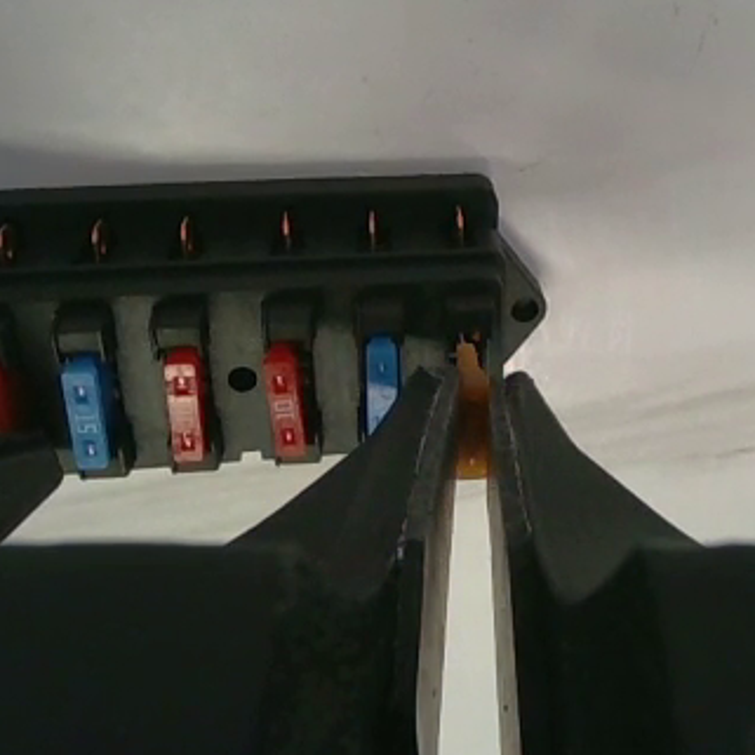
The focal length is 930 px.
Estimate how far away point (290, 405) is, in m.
0.150
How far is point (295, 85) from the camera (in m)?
0.164
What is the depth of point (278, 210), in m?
0.164
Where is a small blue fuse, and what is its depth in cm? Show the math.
Location: (88, 377)
Endpoints: (82, 356), (101, 468)
Size in the image = sqrt((101 - 82)^2 + (468 - 356)^2) = 114 px
Real size: about 1.9 cm
Distance = focal length * real size / size in the image = 930 * 1.9 / 114 = 15.5 cm
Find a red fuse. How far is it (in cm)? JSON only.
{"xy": [186, 391], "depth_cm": 14.7}
